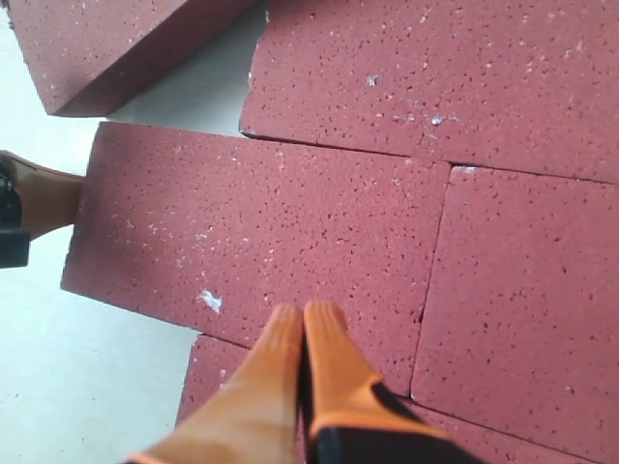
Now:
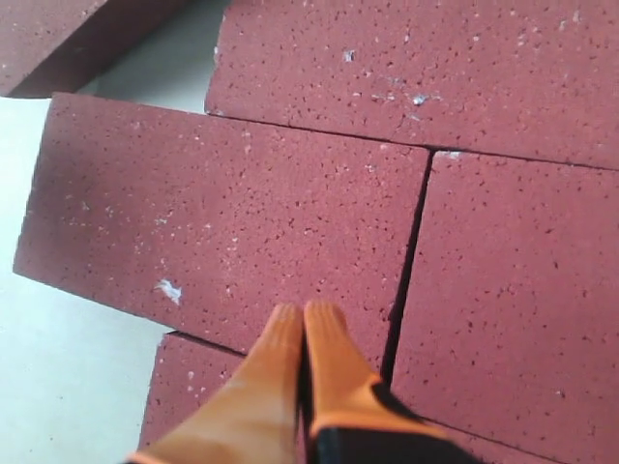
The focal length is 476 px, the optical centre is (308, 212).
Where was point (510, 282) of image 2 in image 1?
[522, 286]
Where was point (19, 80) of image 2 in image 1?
[66, 100]
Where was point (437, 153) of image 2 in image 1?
[454, 168]
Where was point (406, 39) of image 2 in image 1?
[425, 65]
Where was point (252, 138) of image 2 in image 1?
[285, 157]
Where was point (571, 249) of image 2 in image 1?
[578, 256]
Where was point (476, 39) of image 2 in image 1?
[489, 66]
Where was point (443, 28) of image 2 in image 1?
[458, 56]
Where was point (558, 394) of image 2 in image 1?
[568, 390]
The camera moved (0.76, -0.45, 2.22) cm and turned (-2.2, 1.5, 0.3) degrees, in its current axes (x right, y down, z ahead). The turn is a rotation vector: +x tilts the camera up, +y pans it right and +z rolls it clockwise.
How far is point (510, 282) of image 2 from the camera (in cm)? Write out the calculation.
Same point in image 1: (522, 286)
Lens distortion: small
Without the rotation = (522, 286) rotated by (2.2, -1.5, -0.3) degrees = (506, 266)
Disparity in y = 266 − 282 = -16 px
Pixels from centre = 266 − 212 = 54 px
Depth = (focal length × move down − pixels from centre × move ahead) / disparity = (476 × (-0.45) − 54 × 2.22) / (-16) = (-214.2 − 119.88) / (-16) = -334.08 / (-16) = 20.9 cm
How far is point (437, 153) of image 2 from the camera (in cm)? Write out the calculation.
Same point in image 1: (454, 168)
Lens distortion: small
Without the rotation = (454, 168) rotated by (2.2, -1.5, -0.3) degrees = (441, 149)
Disparity in x = 441 − 437 = 4 px, too small to triangulate
Depth by eye ≈ 21.8 cm
